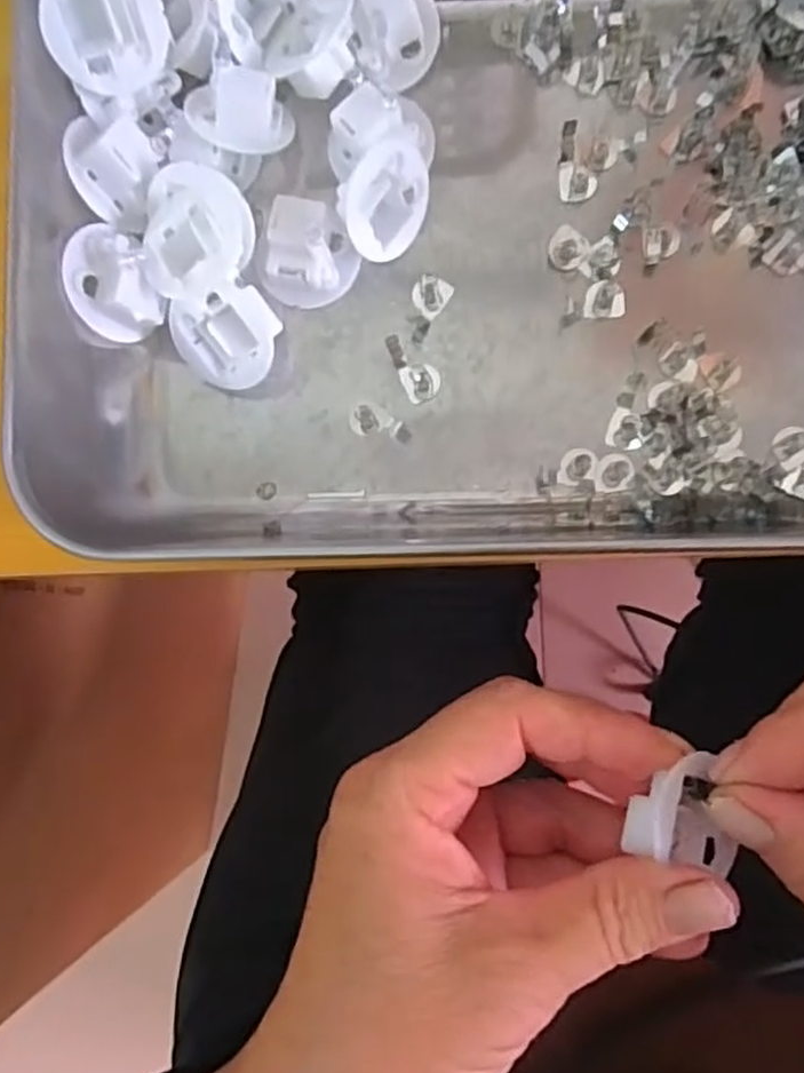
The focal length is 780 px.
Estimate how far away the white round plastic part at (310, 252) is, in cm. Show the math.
Edge pixels: (308, 198), (308, 310)
Actual size: about 3.4 cm
Apparent size = 310 - 198 = 112 px
Depth = focal length * actual size / apparent size = 780 * 3.4 / 112 = 23.7 cm
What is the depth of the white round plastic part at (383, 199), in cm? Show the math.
Edge pixels: (387, 136), (387, 263)
Actual size: about 3.8 cm
Apparent size = 263 - 136 = 127 px
Depth = focal length * actual size / apparent size = 780 * 3.8 / 127 = 23.3 cm
